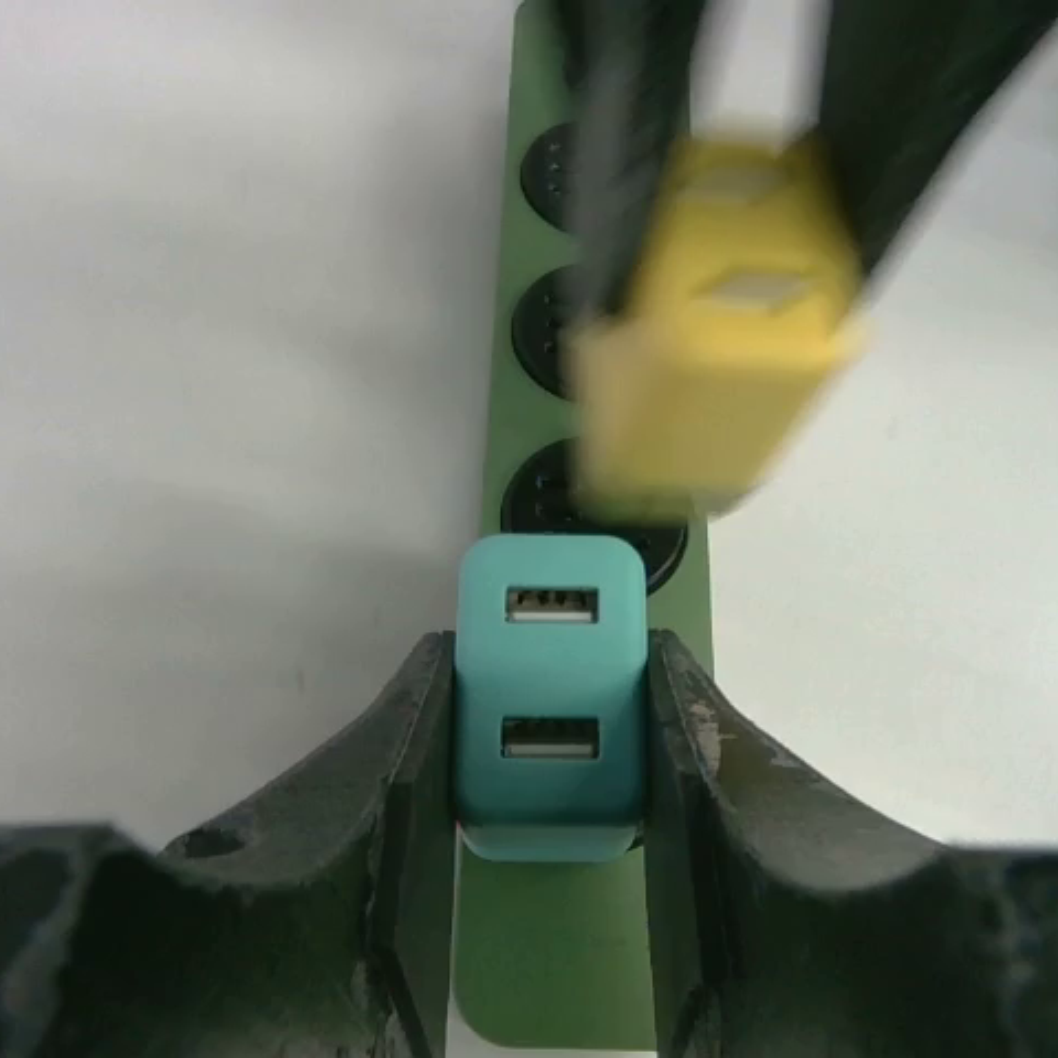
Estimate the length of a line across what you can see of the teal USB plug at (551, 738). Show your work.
True size ≈ 4.3 cm
Opposite edges: (551, 536), (551, 860)
Apparent size = 860 − 536 = 324 px
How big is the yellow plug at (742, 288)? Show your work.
True size ≈ 5.8 cm
Opposite edges: (612, 514), (819, 157)
Apparent size = √((819 − 612)² + (514 − 157)²) = 413 px
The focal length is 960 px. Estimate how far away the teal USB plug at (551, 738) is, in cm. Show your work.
Distance = focal length × true size / apparent size = 960 × 4.3 / 324 = 12.7 cm
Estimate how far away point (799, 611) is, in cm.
22.3
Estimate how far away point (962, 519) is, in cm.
24.3
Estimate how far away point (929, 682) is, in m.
0.22
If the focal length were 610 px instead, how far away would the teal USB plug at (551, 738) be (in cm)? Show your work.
Distance = focal length × true size / apparent size = 610 × 4.3 / 324 = 8.1 cm
